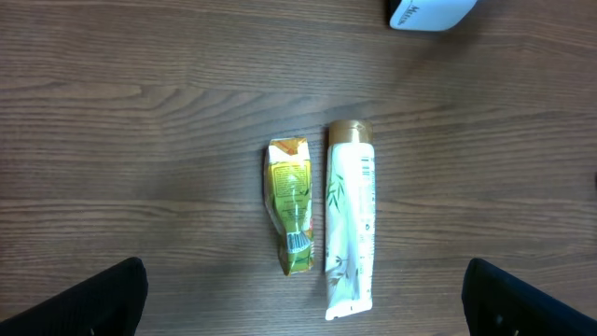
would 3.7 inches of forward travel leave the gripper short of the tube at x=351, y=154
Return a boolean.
True
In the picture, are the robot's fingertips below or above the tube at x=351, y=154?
Below.
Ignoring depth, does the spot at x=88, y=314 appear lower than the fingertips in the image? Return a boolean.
True.
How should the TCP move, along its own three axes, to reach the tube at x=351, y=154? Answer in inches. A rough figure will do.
2 inches right, 2 inches down, 8 inches forward.
